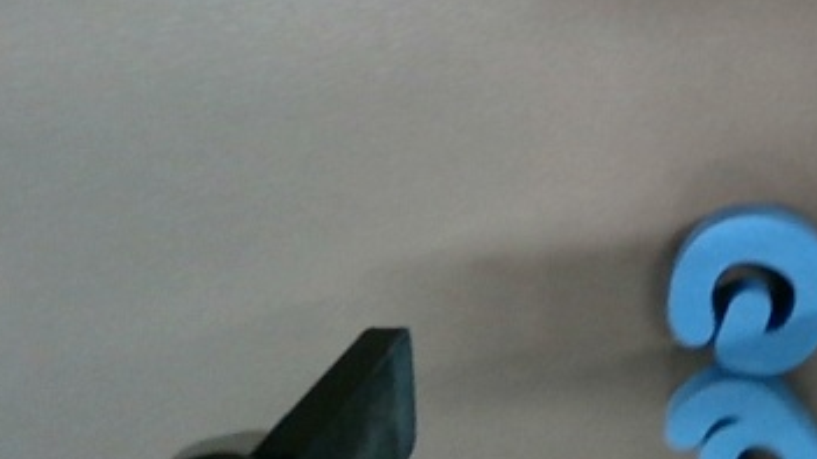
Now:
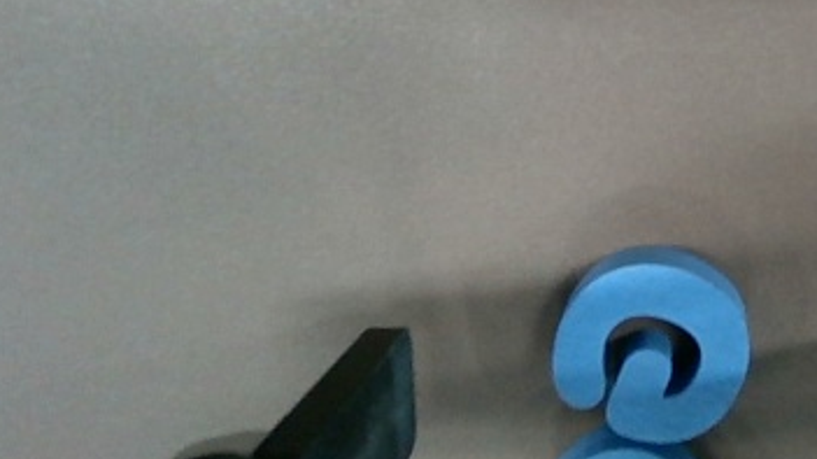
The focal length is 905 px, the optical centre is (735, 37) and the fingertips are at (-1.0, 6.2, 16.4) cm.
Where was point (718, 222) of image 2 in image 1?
[804, 180]
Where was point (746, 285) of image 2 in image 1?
out of view
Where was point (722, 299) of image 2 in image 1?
[812, 245]
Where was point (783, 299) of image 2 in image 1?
out of view
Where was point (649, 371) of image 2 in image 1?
[751, 311]
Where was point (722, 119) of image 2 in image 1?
[805, 92]
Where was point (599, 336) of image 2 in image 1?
[707, 282]
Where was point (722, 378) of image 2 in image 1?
[815, 314]
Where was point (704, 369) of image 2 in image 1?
[798, 307]
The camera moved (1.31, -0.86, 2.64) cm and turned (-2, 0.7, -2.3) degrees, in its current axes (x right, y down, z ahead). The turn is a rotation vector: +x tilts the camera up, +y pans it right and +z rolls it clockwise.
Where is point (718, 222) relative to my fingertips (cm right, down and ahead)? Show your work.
Same point in image 1: (804, 180)
Lens distortion: small
With the camera's turn undone = (804, 180) rotated by (2, -0.7, 2.3) degrees = (787, 150)
Shift in y = 150 - 222 = -72 px
Pixels from centre = 150 - 37 = 113 px
Depth = (focal length * move down - pixels from centre * move ahead) / shift = (905 * (-0.86) - 113 * 2.64) / (-72) = (-778.3 - 298.32) / (-72) = -1076.62 / (-72) = 15.0 cm
Right of the camera = (x - centre x) * depth / focal length = (718 - 735) * 15.0 / 905 = -0.3 cm
Down from the camera = (y - centre y) * depth / focal length = (222 - 37) * 15.0 / 905 = 3.1 cm
From the fingertips = (right, down, depth) - fingertips = (-0.3, 3.1, 15.0) - (-1.0, 6.2, 16.4) = (0.7, -3.1, -1.4) cm
Would the fingertips close on that exact spot? no
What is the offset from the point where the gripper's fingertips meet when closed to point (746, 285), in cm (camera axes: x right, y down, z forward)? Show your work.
Same point in image 1: out of view, so can't triangulate
Estimated depth ~ 15.2 cm
Right of the camera = (x - centre x) * depth / focal length = (746 - 735) * 15.2 / 905 = 0.2 cm
Down from the camera = (y - centre y) * depth / focal length = (285 - 37) * 15.2 / 905 = 4.2 cm
From the fingertips = (right, down, depth) - fingertips = (0.2, 4.2, 15.2) - (-1.0, 6.2, 16.4) = (1.2, -2.0, -1.2) cm
Would the fingertips close on that exact spot? no
